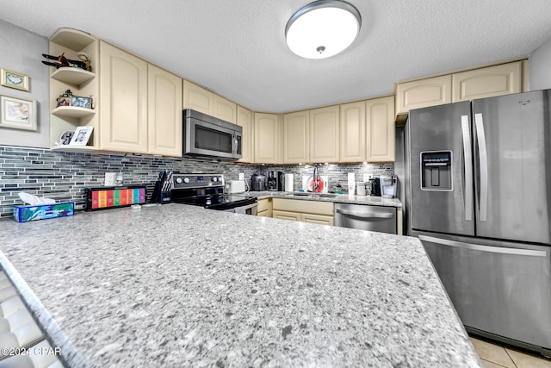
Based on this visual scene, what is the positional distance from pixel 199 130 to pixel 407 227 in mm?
2373

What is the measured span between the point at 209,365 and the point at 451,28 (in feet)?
7.03

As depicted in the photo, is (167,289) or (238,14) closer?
(167,289)

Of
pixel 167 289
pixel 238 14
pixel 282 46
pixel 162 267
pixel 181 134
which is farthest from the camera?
pixel 181 134

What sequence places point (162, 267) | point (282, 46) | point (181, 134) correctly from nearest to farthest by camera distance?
point (162, 267) → point (282, 46) → point (181, 134)

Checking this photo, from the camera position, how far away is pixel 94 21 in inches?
53.7

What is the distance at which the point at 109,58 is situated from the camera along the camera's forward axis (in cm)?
158

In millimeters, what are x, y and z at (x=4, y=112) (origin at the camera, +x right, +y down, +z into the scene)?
(-1729, -456, 1333)

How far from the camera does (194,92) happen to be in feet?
7.36

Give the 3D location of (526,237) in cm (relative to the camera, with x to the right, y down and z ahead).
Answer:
(172, 37, 143)

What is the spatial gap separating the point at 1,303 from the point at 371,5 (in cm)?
216

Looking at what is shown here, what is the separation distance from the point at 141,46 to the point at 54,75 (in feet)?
2.09

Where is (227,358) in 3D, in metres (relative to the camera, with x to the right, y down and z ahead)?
(-0.06, 0.23, 0.28)

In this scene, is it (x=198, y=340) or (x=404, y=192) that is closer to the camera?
(x=198, y=340)

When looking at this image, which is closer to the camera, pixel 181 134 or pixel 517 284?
pixel 517 284

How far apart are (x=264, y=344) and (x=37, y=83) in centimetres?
224

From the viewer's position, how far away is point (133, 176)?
6.54ft

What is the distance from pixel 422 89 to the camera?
83.5 inches

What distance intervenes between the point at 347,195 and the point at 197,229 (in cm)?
241

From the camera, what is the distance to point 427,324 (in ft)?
1.12

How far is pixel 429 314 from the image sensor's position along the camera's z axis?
0.37m

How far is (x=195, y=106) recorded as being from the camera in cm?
227

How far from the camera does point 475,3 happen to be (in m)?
1.21
